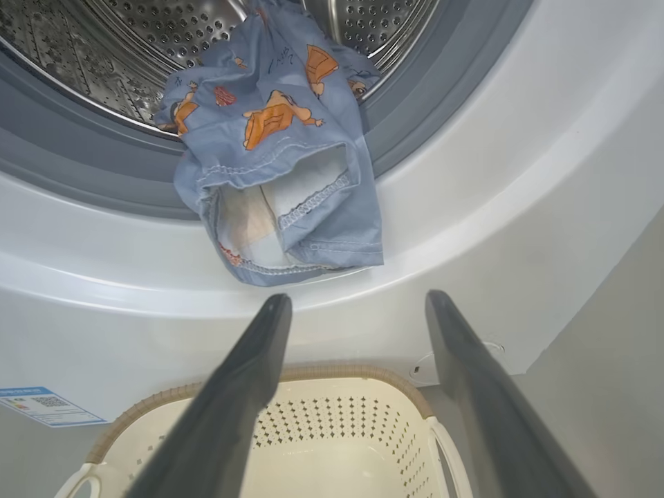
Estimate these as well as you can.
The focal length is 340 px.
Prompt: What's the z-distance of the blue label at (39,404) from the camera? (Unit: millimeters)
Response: Close to 350 mm.

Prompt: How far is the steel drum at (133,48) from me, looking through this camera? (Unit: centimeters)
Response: Maybe 42.6 cm.

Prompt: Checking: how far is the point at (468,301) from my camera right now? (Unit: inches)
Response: That's 10.4 in.

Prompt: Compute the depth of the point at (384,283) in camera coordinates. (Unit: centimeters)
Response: 24.1 cm from the camera.

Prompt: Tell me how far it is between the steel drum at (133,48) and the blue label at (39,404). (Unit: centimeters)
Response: Best guess: 41.3 cm.

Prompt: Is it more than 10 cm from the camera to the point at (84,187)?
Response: yes

